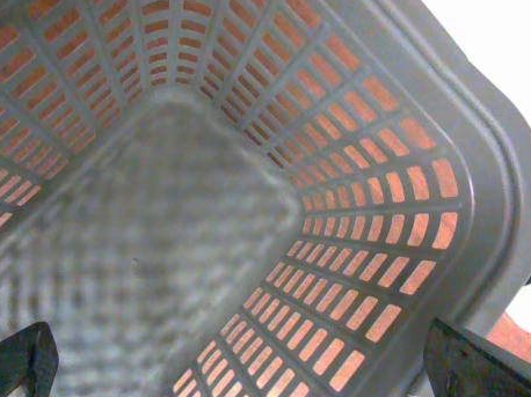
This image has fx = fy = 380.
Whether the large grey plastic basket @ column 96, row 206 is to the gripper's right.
No
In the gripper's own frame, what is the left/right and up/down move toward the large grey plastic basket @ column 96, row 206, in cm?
It's 15.3 centimetres left and 9.8 centimetres down in the gripper's frame.
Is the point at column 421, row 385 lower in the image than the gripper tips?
Yes.
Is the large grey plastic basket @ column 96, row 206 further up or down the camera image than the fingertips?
The large grey plastic basket @ column 96, row 206 is further up in the camera image.
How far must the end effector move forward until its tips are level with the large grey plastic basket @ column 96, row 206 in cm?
Around 28.0 centimetres to go.
